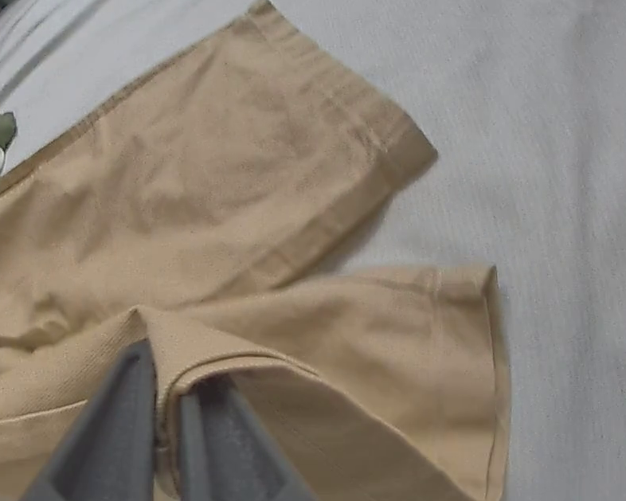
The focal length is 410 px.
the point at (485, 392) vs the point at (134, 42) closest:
the point at (485, 392)
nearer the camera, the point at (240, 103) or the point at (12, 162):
the point at (240, 103)
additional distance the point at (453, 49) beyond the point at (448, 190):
3.0 centimetres
